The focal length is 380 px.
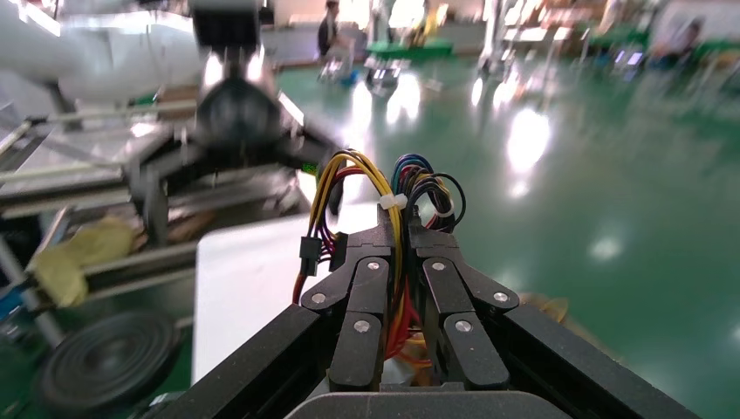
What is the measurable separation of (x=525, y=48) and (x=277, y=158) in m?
5.928

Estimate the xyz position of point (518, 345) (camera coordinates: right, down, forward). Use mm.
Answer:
(36, 32, 93)

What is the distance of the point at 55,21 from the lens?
453 mm

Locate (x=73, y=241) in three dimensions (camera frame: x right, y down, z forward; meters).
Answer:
(-1.114, 0.103, 1.404)

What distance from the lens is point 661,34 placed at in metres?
4.838

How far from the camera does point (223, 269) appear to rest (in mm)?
1031

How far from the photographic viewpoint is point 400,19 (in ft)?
16.522

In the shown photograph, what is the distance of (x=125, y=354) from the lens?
38.97 inches

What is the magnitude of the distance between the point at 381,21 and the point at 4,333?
15.970 ft

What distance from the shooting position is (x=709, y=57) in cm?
471.5

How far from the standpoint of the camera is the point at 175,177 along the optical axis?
26.2cm

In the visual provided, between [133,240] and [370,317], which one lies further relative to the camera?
[133,240]

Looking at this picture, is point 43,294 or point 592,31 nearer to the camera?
point 43,294

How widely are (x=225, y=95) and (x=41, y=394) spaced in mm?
1035

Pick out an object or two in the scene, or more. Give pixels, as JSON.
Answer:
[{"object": "wires", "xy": [397, 196]}]

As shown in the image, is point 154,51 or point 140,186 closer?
point 140,186

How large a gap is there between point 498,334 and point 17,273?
1729 millimetres

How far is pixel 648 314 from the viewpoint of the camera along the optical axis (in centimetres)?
182.4
